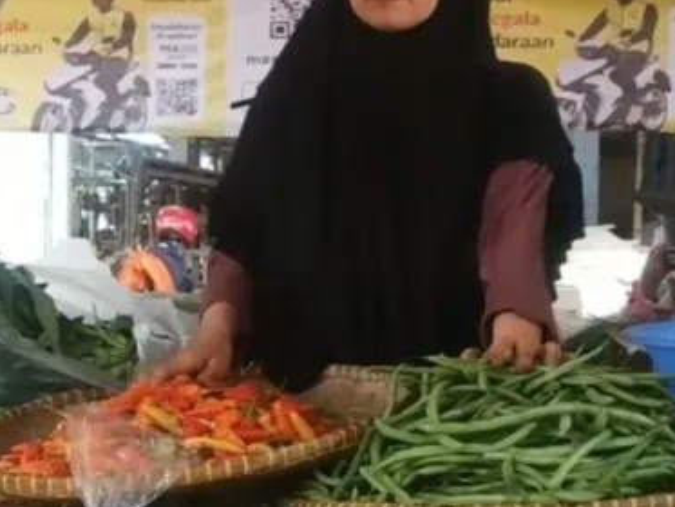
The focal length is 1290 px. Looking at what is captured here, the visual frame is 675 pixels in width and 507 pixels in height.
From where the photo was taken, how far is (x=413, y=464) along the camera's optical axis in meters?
2.15

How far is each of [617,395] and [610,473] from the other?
0.22 metres

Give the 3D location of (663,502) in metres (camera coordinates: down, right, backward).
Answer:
(0.37, 0.49, -1.99)

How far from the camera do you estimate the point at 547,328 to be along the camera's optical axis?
2748 millimetres

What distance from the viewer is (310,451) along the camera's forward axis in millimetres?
2176

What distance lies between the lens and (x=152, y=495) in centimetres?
205

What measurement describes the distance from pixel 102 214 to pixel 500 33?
11.3 feet

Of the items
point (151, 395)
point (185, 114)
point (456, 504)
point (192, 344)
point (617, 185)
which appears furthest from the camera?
point (617, 185)

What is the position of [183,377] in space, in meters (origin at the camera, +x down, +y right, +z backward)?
(0.25, -0.31, -2.57)

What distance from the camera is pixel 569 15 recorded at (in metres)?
5.66

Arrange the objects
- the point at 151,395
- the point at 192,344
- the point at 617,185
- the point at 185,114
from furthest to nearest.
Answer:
the point at 617,185
the point at 185,114
the point at 192,344
the point at 151,395

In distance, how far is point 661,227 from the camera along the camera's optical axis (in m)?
6.91

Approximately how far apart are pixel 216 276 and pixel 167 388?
559 millimetres

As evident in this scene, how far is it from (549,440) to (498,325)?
549 mm

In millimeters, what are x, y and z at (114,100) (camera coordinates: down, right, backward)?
(-694, -1010, -5771)

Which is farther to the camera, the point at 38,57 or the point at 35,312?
the point at 38,57

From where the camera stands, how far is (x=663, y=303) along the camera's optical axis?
629 centimetres

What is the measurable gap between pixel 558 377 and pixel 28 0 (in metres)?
4.12

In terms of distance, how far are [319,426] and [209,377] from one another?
0.34 m

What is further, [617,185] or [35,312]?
[617,185]

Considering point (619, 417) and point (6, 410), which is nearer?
point (619, 417)

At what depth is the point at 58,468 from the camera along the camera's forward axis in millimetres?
2132

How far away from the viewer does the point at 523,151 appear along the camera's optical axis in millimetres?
2848
